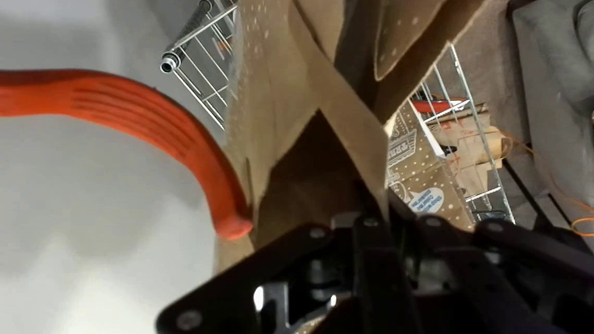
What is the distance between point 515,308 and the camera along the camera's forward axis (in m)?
0.079

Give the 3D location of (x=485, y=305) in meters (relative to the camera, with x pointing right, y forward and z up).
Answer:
(0.040, 0.081, -0.030)

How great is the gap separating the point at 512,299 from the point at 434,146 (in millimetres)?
509

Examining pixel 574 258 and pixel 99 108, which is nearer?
pixel 574 258

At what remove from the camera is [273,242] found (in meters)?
0.117

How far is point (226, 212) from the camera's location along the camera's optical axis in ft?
0.518

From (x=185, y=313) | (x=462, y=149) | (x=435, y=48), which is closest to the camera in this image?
(x=185, y=313)

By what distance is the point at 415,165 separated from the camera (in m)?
0.554

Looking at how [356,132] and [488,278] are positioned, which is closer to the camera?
[488,278]

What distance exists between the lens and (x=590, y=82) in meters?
1.127

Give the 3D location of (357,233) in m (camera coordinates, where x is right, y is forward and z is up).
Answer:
(0.019, 0.122, -0.021)

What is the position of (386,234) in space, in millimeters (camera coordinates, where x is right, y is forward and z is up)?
(28, 121, -21)

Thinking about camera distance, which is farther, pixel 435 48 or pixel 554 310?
pixel 435 48

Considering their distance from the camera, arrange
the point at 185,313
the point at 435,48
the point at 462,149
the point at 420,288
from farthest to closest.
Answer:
the point at 462,149 → the point at 435,48 → the point at 420,288 → the point at 185,313

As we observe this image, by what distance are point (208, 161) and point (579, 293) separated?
0.431ft

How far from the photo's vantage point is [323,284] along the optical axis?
12.2cm

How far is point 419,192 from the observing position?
1.736 feet

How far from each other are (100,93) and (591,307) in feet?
0.558

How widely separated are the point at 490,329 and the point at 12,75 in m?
0.176

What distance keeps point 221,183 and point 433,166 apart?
0.436 m

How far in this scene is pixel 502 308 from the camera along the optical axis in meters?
0.079

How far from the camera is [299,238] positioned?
0.118 meters

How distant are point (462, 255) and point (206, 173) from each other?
104 millimetres
